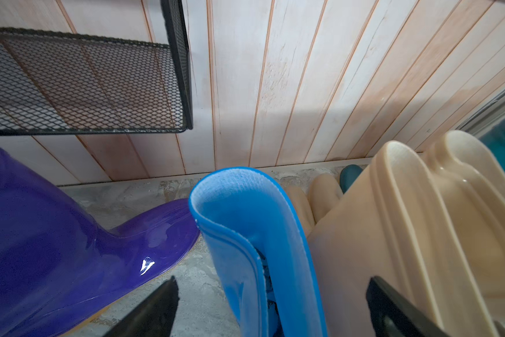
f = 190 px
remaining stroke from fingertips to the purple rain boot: 0.06 meters
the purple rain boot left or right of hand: left
